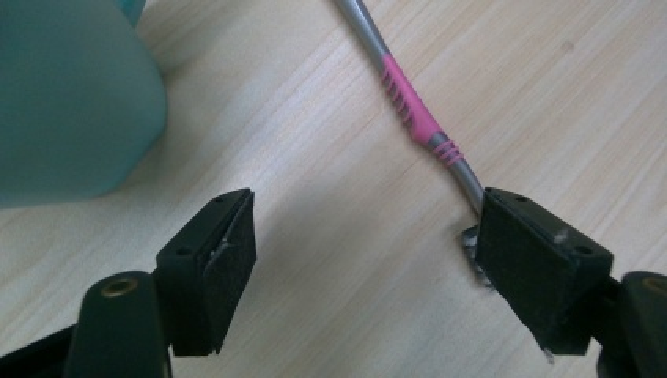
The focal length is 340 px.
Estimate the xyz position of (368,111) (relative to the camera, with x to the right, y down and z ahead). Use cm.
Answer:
(1.5, -3.2, 14.1)

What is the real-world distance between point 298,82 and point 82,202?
0.094 meters

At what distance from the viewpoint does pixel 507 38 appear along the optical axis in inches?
5.95

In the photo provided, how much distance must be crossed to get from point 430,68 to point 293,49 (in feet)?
0.192

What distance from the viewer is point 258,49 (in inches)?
5.44

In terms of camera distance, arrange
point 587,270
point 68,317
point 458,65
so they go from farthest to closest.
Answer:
point 458,65 → point 68,317 → point 587,270

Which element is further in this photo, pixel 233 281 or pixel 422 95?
pixel 422 95

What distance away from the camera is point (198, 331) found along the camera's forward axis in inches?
2.71

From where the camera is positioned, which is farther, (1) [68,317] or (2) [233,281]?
(1) [68,317]

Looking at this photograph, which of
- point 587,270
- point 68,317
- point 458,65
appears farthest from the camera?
point 458,65

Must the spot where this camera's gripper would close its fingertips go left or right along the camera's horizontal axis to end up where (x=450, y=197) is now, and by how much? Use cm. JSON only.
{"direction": "right", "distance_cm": 3.9}

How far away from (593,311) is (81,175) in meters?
0.136

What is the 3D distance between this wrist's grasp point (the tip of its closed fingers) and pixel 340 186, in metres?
0.027

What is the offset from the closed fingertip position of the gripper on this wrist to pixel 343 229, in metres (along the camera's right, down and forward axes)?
(-0.006, 0.010, 0.024)

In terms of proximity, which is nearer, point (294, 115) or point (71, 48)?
point (71, 48)

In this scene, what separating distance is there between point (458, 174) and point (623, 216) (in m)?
0.082

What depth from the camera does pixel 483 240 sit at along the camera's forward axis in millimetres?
96

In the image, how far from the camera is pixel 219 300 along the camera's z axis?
0.074 meters

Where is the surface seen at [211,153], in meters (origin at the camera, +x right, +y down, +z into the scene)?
(-0.047, -0.014, 0.133)

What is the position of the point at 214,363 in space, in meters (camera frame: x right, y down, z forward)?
(-0.044, 0.066, 0.128)

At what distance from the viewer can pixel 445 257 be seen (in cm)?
14.0

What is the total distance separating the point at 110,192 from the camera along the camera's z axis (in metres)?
0.128

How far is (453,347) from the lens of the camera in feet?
0.452

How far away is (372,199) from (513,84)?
0.082 m

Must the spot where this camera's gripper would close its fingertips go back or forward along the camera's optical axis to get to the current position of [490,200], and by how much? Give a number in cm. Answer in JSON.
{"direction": "back", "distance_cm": 2.1}

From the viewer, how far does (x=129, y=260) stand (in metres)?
0.127

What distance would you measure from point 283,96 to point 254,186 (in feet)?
0.126
